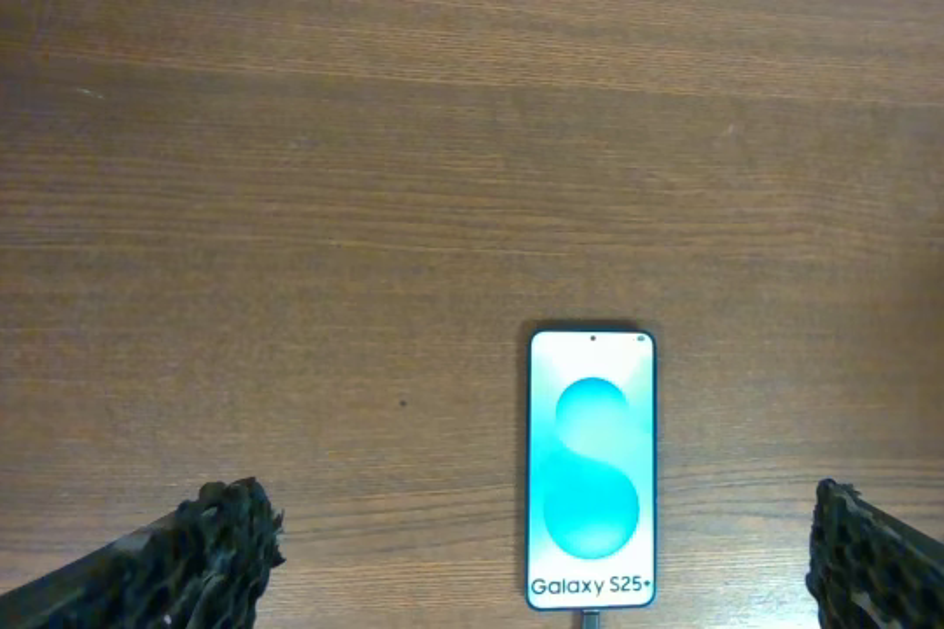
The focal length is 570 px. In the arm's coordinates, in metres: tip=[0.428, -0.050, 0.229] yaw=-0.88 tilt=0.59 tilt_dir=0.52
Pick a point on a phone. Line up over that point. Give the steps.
Phone: at (593, 366)
Spot straight below the gripper: (503, 422)
Gap right in the picture: about 0.051 m
Gap up in the picture: about 0.034 m
Picture right, in the arm's axes = (cos(yaw), sin(yaw)) = (cos(-0.88), sin(-0.88)) = (0.637, -0.771)
Picture up, in the arm's axes = (-sin(yaw), cos(yaw)) = (0.771, 0.637)
Move = gap right * picture right + gap up * picture up = 0.051 * (0.637, -0.771) + 0.034 * (0.771, 0.637) = (0.059, -0.018) m
Goal = tip + move = (0.428, -0.050) + (0.059, -0.018) = (0.487, -0.068) m
Distance to move = sqrt(0.059^2 + (-0.018)^2) = 0.062 m
Lined up before moving (within 0.02 m)? 0.062 >= 0.02, so no
